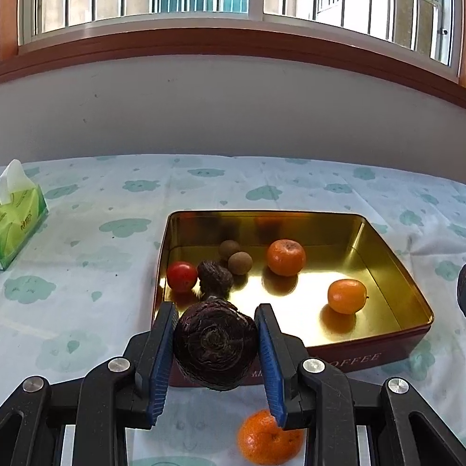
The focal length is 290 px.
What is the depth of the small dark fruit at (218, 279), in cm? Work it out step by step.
Physical span ≈ 3.2 cm
Opposite edges: (199, 279), (233, 279)
Span in the image = 233 - 199 = 34 px
Depth = focal length · physical span / span in the image = 290 · 3.2 / 34 = 27.3 cm
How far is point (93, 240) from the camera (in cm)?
34.7
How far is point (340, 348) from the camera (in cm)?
18.0
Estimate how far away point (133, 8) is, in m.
0.660
